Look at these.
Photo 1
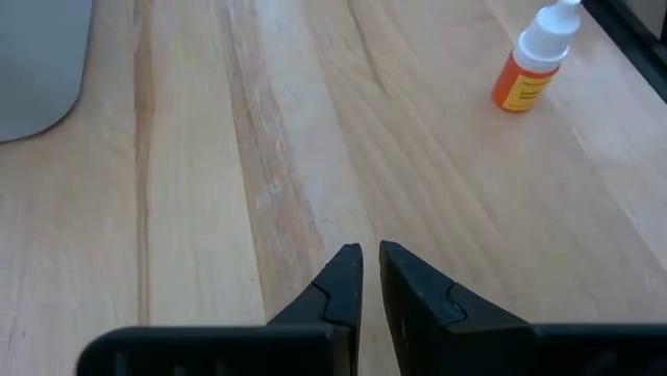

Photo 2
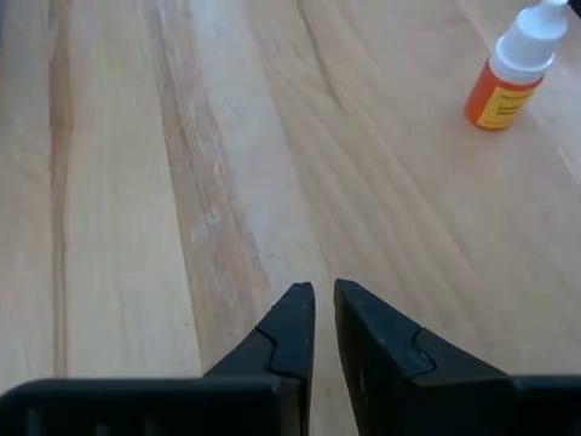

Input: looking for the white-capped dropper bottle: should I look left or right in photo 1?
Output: right
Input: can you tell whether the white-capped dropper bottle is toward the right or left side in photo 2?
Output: right
